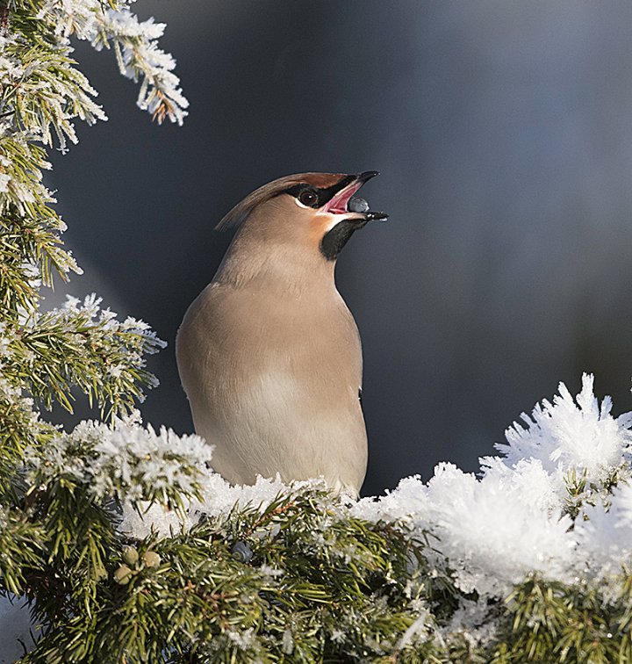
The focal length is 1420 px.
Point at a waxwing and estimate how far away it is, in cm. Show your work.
Position in the image: (281, 340)
Endpoints: (270, 477), (291, 176)
Size in pixels = sqrt((291 - 270)^2 + (477 - 176)^2) = 302 px
Real size: about 11.3 cm
Distance from the camera = focal length * real size / size in pixels = 1420 * 11.3 / 302 = 53.1 cm
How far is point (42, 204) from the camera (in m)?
0.403
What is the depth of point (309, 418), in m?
0.526
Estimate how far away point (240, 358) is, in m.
0.515
